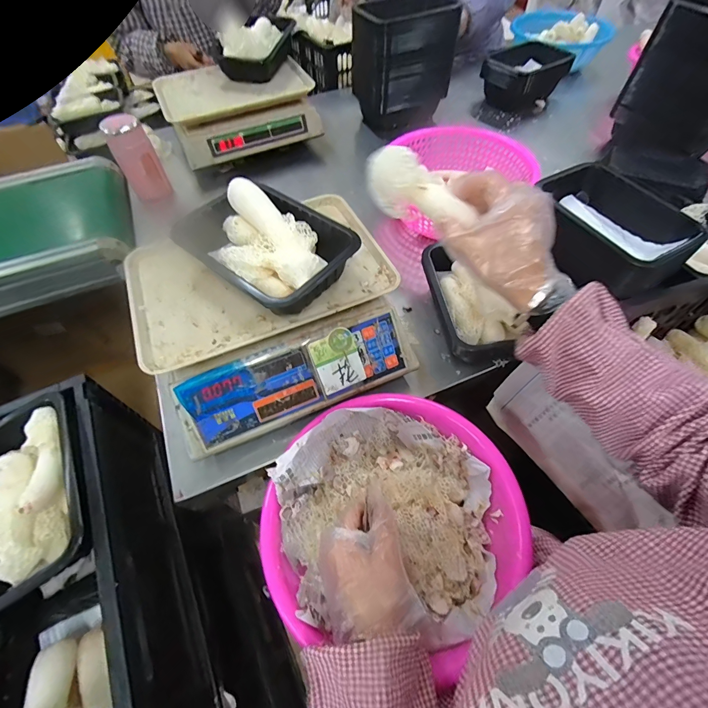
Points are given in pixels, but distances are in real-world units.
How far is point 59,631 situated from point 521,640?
0.52 metres

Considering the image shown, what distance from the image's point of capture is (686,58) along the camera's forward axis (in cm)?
69.3

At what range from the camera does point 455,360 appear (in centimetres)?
54.7

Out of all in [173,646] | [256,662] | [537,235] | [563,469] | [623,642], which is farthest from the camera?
[256,662]

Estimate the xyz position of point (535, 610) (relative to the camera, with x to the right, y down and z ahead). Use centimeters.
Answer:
(12.7, 18.0, 24.9)

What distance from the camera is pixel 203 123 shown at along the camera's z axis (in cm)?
73.9

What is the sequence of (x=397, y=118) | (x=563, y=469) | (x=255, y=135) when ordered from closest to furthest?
(x=563, y=469) → (x=255, y=135) → (x=397, y=118)

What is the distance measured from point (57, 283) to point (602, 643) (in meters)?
0.86

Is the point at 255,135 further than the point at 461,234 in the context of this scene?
Yes

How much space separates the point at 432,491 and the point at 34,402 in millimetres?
514

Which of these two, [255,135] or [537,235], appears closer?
[537,235]

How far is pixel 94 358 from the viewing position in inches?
42.66

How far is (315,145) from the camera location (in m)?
0.89

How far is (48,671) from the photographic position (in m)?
0.37

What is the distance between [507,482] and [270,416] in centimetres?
30.0

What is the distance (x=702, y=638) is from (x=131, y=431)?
0.64 meters

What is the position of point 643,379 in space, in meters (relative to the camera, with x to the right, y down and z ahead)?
(0.257, 0.023, 0.315)

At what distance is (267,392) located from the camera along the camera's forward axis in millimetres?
453

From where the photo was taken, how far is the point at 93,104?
1.01 meters

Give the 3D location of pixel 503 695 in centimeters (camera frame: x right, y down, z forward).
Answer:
(8.7, 20.0, 20.8)

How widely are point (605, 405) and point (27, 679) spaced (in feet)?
2.11

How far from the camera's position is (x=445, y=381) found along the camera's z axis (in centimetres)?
53.5

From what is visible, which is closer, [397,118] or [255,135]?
[255,135]
